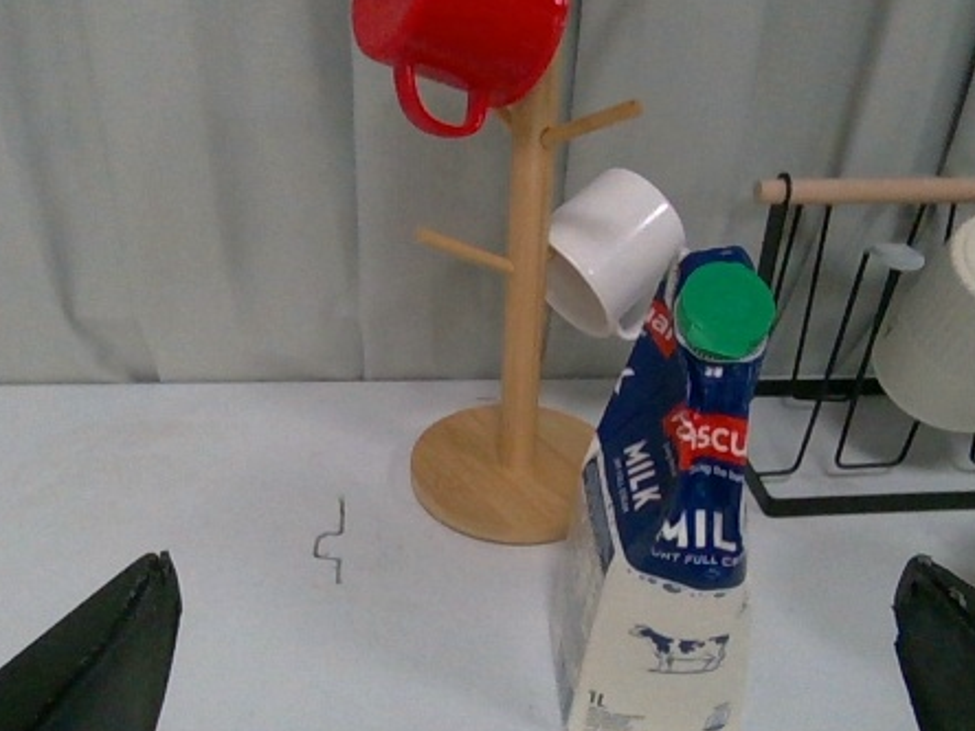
For my lab report, what is the width of the green cap at column 727, row 304?
A) 0.054 m B) 0.029 m
Answer: B)
Estimate the distance between the camera and the green cap at column 727, row 304.
A) 0.091 m B) 0.273 m C) 0.158 m
Answer: B)
